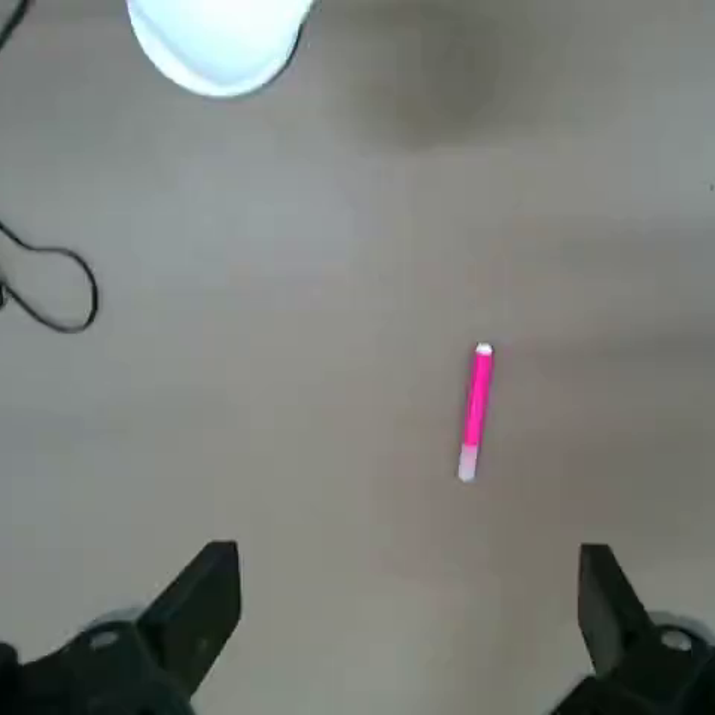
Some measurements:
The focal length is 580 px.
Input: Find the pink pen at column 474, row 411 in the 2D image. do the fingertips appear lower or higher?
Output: Lower.
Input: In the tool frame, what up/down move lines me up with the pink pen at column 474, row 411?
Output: Down: 3.9 centimetres.
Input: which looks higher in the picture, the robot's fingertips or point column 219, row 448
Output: Point column 219, row 448.
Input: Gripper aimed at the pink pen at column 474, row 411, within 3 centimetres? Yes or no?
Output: No.
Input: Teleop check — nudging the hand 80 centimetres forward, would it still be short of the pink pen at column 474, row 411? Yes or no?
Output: No.
